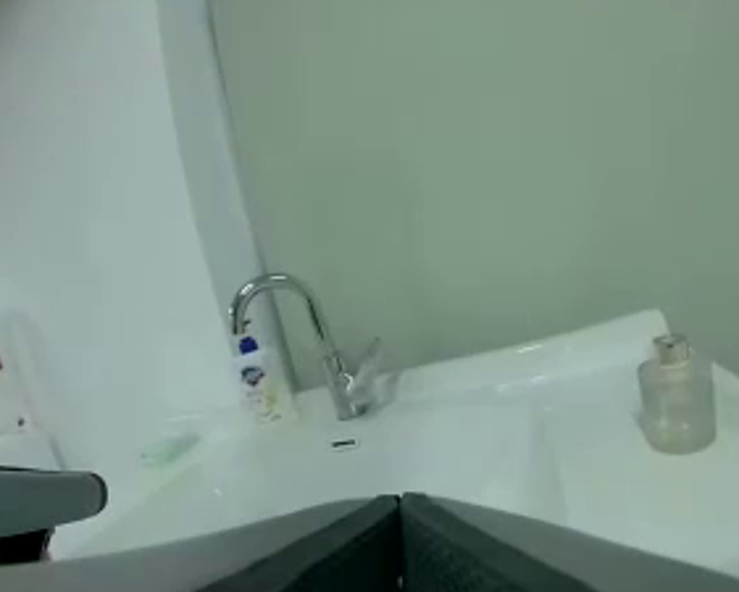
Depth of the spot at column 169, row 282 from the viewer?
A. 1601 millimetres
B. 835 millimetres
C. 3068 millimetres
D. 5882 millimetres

B. 835 millimetres

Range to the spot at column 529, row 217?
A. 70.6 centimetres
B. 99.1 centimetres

A. 70.6 centimetres

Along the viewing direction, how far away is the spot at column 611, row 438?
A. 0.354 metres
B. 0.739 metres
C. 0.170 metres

A. 0.354 metres

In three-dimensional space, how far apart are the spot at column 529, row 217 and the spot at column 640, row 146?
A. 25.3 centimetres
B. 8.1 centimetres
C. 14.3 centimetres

A. 25.3 centimetres

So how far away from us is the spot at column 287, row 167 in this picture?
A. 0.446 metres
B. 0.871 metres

B. 0.871 metres

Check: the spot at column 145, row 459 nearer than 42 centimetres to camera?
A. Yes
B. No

B. No

